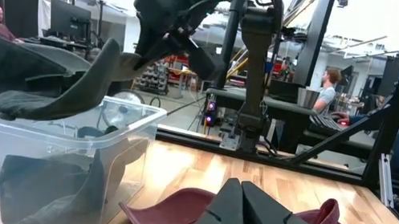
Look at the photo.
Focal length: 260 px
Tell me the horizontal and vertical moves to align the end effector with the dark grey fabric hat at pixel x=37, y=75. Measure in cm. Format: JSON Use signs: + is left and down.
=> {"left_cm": 21.4, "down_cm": -3.1}
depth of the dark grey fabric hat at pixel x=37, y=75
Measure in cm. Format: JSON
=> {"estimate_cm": 28.6}
